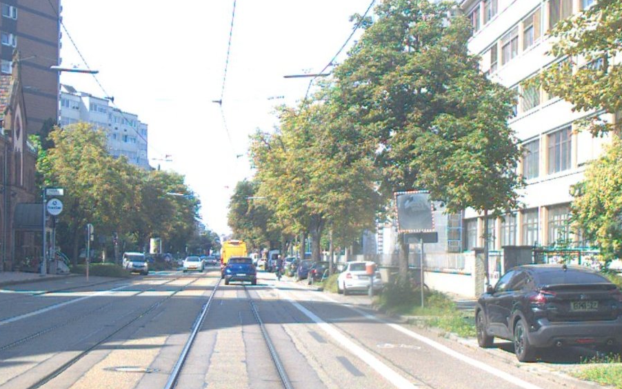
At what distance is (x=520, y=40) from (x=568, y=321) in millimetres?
57919

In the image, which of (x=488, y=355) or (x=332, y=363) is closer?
(x=332, y=363)

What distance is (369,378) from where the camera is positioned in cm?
1478

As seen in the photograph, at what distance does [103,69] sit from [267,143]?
33.6m

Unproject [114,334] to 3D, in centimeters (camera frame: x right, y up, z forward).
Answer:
(-395, -268, 2217)

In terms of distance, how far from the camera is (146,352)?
1800cm

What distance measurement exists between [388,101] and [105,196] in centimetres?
4702

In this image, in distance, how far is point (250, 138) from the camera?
240ft

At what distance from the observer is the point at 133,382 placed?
45.5 feet

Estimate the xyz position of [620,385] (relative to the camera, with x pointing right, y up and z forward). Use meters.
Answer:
(3.83, -2.25, 13.85)

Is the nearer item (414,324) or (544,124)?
(414,324)

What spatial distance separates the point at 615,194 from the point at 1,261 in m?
44.9

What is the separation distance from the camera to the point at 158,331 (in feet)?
76.7

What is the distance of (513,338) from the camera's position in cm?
1935

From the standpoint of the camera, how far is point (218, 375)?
14.7 meters

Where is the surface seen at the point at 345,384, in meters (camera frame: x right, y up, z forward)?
(0.44, -2.31, 14.15)

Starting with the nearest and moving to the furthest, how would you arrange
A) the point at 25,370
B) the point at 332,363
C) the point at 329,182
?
the point at 25,370, the point at 332,363, the point at 329,182

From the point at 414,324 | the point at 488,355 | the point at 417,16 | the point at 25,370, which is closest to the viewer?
the point at 25,370

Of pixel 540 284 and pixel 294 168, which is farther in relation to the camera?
pixel 294 168

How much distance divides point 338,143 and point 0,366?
850 inches

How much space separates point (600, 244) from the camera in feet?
115

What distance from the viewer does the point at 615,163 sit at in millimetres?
35889

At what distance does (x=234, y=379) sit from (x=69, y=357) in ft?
12.8
